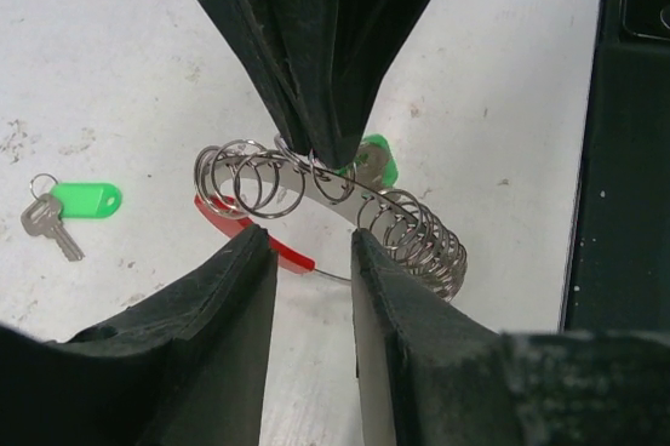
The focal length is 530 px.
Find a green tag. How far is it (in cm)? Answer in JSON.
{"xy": [92, 200], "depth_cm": 31.4}
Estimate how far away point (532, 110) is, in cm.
31.5
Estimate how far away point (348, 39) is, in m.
0.120
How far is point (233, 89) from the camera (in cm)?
35.2
